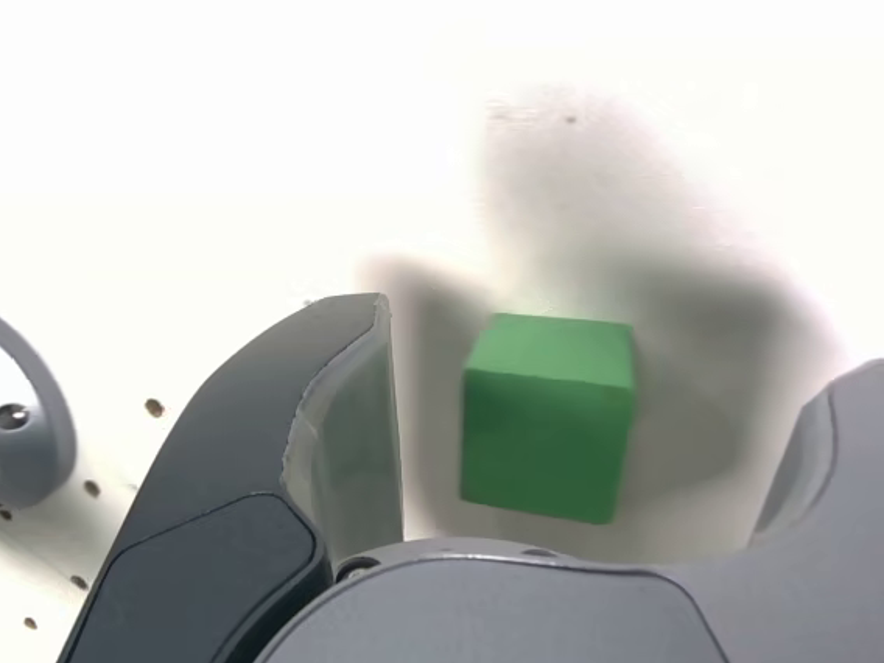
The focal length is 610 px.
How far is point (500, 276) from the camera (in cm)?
17.7
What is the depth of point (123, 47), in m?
0.18
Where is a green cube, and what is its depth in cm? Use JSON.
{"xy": [547, 382], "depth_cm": 14.3}
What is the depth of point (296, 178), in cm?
18.4
